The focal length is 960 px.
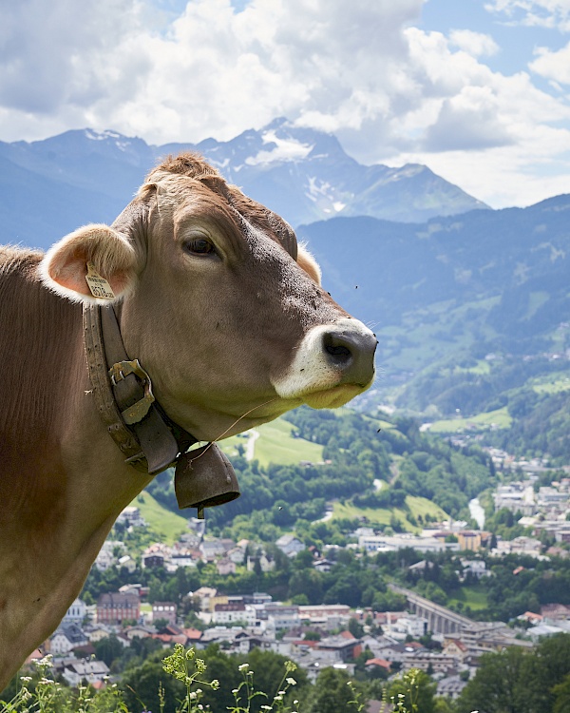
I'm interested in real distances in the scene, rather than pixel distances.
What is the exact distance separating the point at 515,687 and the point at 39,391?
44.1 meters

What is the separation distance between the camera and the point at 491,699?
143 ft

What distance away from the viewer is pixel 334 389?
2.74m

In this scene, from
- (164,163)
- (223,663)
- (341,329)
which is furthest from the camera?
(223,663)

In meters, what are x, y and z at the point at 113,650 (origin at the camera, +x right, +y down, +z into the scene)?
(-10.95, 18.78, 61.31)

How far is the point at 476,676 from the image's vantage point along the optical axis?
4478cm

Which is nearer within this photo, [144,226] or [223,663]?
[144,226]

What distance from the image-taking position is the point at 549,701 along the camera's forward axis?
1587 inches

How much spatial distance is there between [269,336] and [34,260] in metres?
1.02

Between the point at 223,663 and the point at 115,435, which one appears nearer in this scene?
the point at 115,435

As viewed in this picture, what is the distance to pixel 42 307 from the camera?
10.7 feet

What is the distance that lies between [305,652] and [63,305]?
70.0 m

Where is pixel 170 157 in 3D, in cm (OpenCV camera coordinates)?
(-42, -73, 353)

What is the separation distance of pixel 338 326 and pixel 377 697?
32548mm

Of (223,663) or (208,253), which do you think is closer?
(208,253)

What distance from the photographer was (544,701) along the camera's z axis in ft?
134

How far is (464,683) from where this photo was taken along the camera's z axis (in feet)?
202

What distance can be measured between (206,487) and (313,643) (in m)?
73.1

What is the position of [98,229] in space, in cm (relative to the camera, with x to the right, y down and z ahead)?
(-57, -39, 293)

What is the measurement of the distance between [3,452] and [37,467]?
125 mm

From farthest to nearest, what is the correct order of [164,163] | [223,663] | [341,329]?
[223,663] → [164,163] → [341,329]

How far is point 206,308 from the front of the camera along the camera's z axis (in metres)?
2.97

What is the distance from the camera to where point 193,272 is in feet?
9.80
